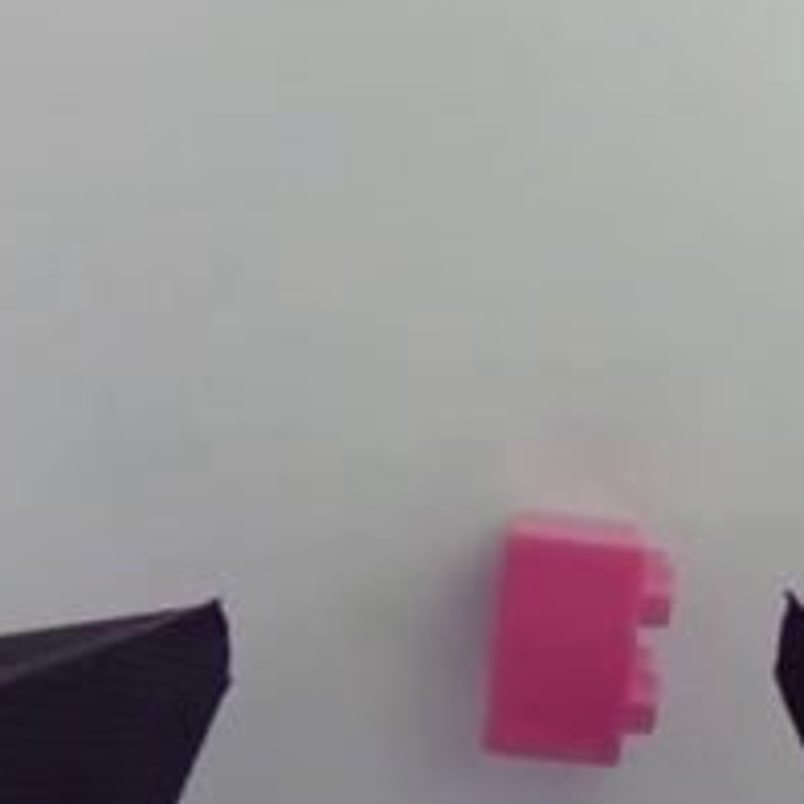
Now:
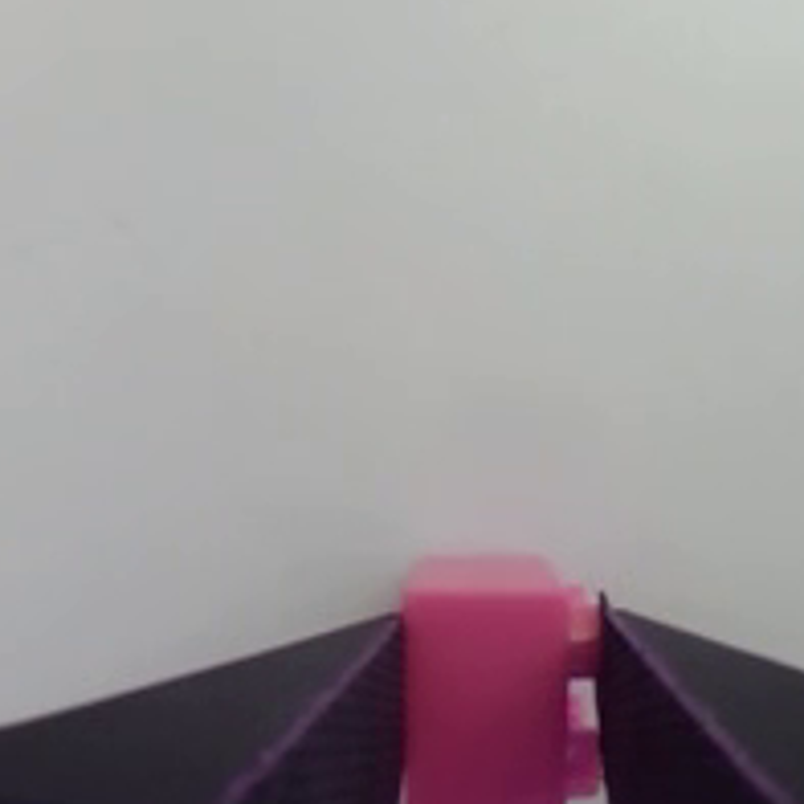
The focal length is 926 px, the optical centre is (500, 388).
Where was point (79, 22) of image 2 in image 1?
out of view
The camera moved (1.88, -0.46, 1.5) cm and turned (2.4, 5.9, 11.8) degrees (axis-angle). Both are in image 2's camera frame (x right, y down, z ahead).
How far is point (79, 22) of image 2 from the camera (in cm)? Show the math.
In image 1: out of view, so can't triangulate
Estimated depth ≈ 14.6 cm
